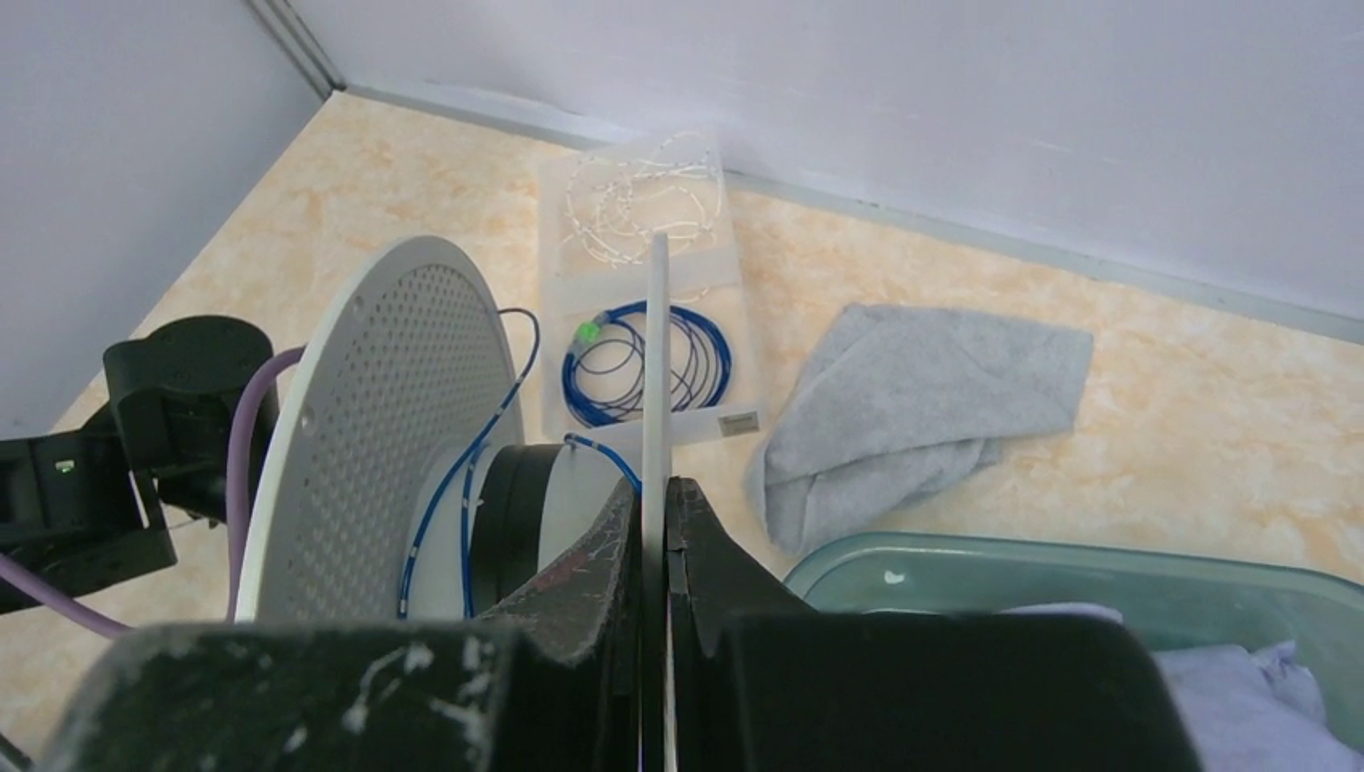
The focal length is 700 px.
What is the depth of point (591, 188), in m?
0.70
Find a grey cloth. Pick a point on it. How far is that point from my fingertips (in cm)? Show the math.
Where the fingertips would meet: pixel (663, 487), depth ≈ 14.9 cm
Grey cloth: pixel (930, 381), depth ≈ 51.7 cm
Ahead = object depth - fingertip depth = 51.7 - 14.9 = 36.8 cm
Right of the fingertips ≈ 18.8 cm
Down from the fingertips ≈ -2.7 cm
Straight-line distance = sqrt(ahead^2 + right^2 + down^2) = sqrt(36.8^2 + 18.8^2 + (-2.7)^2) = 41.4 cm
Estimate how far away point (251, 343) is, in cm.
35.9
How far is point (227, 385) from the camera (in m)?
0.34
